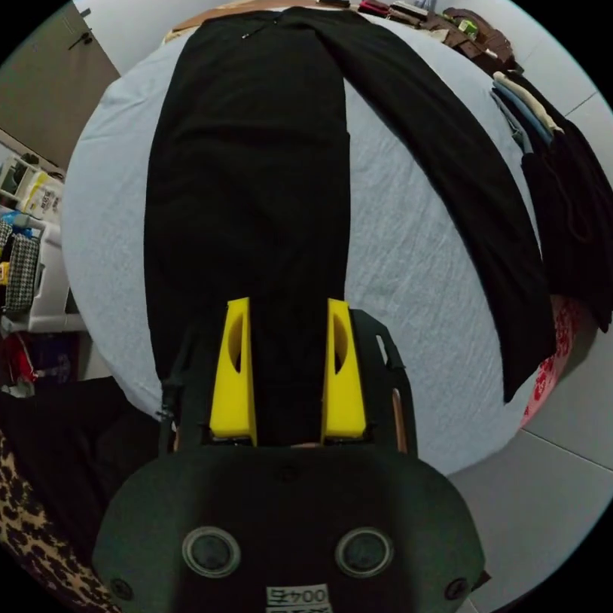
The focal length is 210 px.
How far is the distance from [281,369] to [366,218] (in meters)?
0.173

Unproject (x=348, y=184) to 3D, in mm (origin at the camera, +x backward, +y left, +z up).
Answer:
(-204, -46, 130)

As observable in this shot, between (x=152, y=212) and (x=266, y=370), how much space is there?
0.691 ft

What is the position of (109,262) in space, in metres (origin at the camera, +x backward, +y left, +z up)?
(-0.180, 0.232, 0.054)

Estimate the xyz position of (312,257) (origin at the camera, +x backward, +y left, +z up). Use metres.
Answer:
(-0.192, -0.006, 0.045)

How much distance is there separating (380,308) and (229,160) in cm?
22.5

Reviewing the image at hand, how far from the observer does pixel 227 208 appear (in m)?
0.188

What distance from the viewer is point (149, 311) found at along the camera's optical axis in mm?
181

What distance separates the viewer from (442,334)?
20.9 cm

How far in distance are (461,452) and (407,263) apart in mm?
281

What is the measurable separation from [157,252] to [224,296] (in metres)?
0.093

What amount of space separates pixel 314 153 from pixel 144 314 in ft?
0.830

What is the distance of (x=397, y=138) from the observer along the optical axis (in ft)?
0.714

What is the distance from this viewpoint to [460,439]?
0.211 m

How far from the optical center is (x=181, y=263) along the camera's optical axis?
0.182 metres

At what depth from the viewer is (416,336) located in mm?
206

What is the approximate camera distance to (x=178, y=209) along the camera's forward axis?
0.184 meters

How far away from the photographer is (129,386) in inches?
7.10
